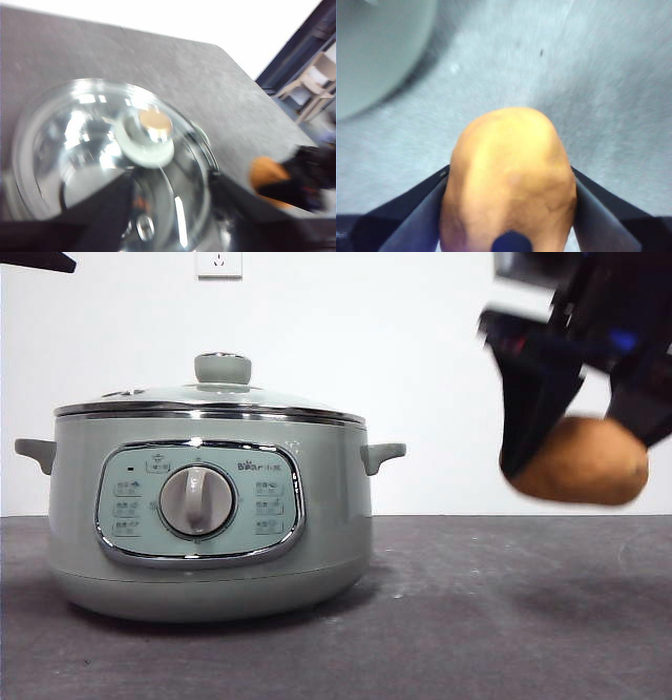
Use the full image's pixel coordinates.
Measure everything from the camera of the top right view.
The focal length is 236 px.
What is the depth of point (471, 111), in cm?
23.5
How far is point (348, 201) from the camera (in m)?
0.237
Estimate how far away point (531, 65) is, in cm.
23.3
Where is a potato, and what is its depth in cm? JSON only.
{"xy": [509, 179], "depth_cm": 8.4}
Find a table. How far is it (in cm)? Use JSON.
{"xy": [598, 79], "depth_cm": 22.6}
